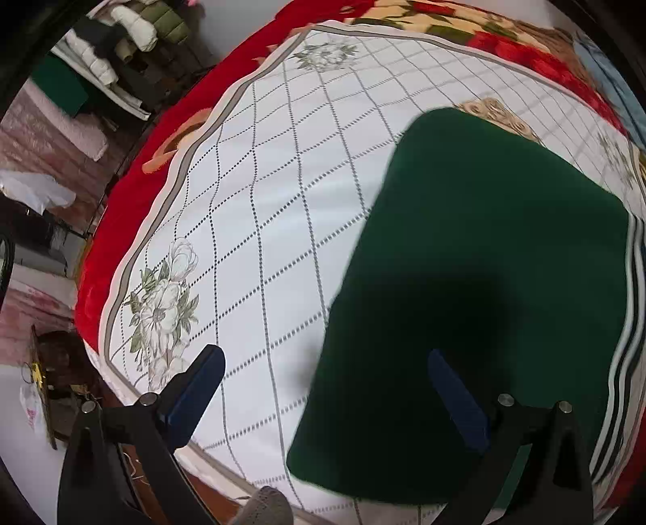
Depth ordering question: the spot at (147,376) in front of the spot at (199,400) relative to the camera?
No.
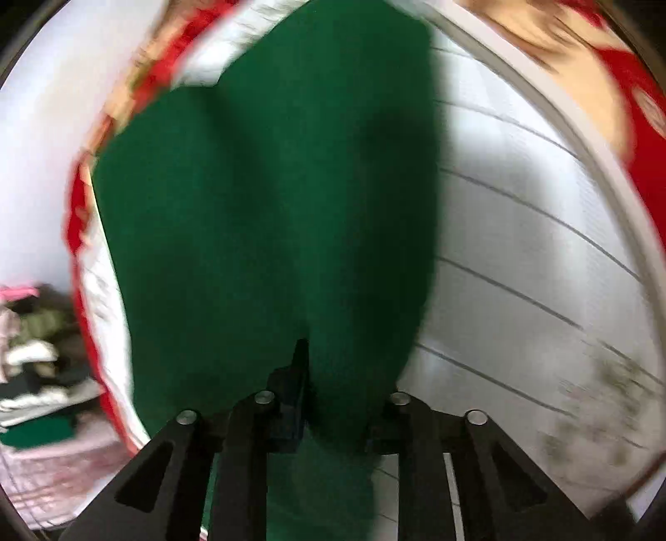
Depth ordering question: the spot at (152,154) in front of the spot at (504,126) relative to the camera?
No.
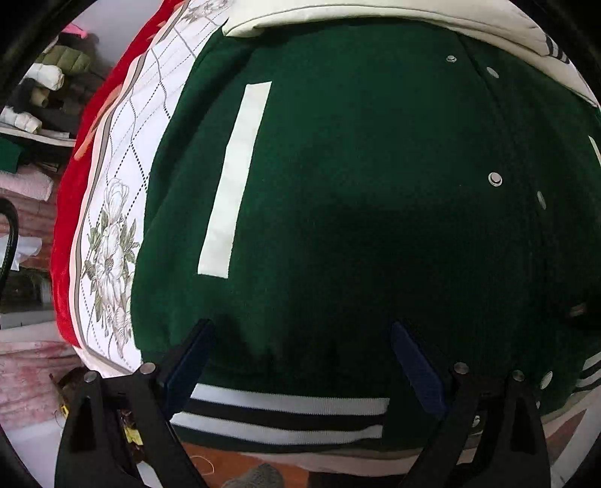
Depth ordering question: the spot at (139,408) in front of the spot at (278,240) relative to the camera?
Yes.
